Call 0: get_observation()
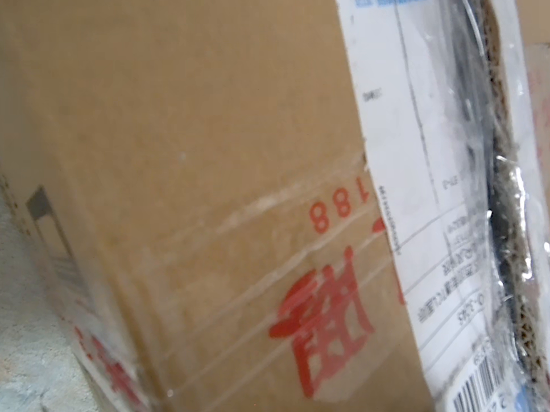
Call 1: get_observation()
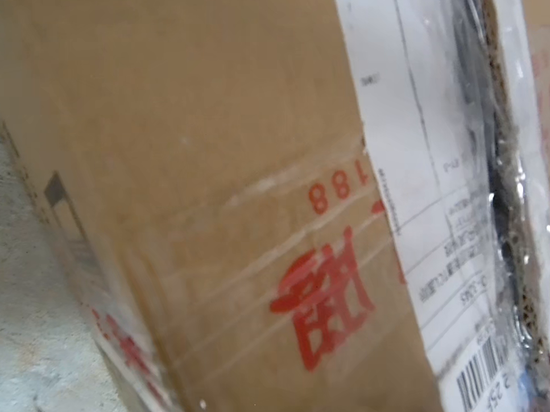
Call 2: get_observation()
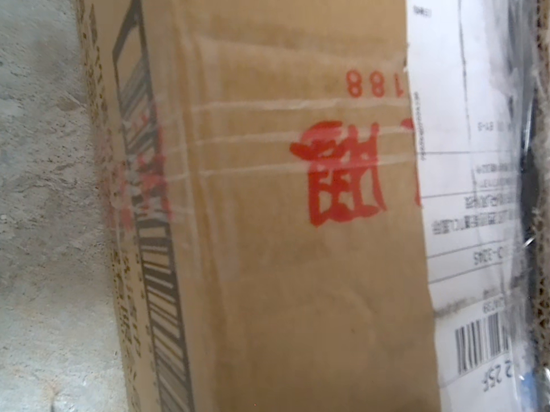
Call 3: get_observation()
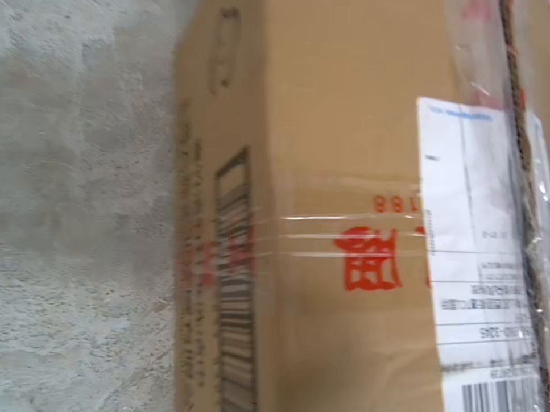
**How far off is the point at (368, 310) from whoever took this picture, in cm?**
Estimated at 12 cm.

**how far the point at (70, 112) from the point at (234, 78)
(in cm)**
My estimate is 12 cm.

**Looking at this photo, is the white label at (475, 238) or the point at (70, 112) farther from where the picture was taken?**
the point at (70, 112)

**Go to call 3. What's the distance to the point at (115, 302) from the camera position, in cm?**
Somewhere near 20 cm.

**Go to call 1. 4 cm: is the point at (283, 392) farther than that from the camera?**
yep

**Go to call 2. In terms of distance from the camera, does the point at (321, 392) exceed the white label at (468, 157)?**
nope

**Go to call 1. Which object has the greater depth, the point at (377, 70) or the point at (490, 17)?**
The point at (490, 17) sits farther back.

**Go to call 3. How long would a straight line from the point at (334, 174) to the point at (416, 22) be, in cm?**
They're about 7 cm apart.

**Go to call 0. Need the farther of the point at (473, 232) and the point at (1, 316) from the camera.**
The point at (1, 316), it's more distant.

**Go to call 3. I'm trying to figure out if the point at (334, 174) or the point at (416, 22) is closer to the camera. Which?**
That would be the point at (334, 174).

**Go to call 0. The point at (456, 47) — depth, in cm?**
Close to 10 cm.

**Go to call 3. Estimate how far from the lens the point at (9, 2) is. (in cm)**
It's about 20 cm away.

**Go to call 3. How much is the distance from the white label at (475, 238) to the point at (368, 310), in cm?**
Roughly 5 cm.

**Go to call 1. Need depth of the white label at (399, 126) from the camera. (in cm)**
I'd estimate 9 cm.

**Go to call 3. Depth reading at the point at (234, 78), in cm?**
The camera is 14 cm from the point at (234, 78).

